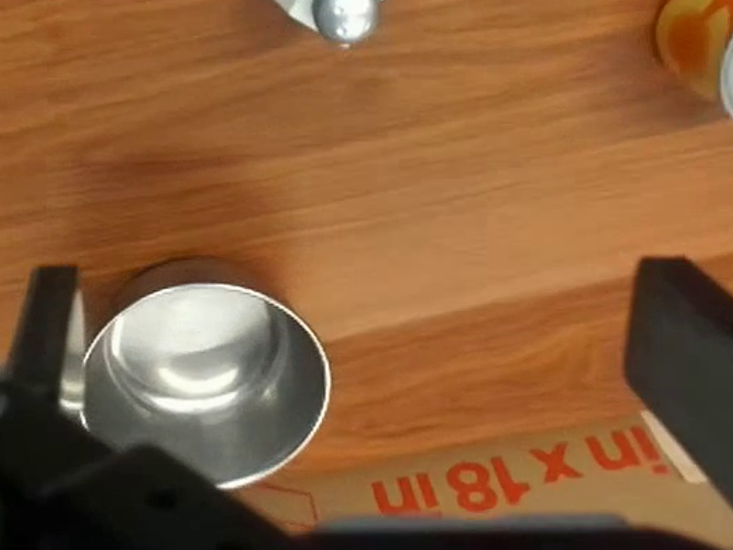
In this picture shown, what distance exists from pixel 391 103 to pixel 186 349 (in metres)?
0.170

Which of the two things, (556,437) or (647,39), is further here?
(556,437)

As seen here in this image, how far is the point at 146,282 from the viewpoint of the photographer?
48.4cm

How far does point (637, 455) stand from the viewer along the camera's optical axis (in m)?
0.604

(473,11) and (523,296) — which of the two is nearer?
(473,11)

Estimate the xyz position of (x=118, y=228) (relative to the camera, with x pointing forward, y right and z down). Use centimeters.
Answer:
(48.5, -12.1, -2.2)

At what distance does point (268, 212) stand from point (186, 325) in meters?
0.077

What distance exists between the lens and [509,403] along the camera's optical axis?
0.599 m

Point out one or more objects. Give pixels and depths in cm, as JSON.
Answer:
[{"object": "bowl", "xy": [198, 370], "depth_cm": 54.3}]

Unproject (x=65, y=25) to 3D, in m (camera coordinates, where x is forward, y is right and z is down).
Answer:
(0.425, -0.132, -0.110)

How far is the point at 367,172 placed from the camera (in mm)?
501

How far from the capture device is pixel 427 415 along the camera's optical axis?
1.940 feet

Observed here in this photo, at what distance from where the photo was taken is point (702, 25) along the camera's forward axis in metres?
0.459

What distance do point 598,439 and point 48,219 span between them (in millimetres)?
336

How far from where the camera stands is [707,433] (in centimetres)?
14.8

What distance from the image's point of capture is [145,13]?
431mm

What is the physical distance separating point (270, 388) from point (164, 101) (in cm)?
17.6
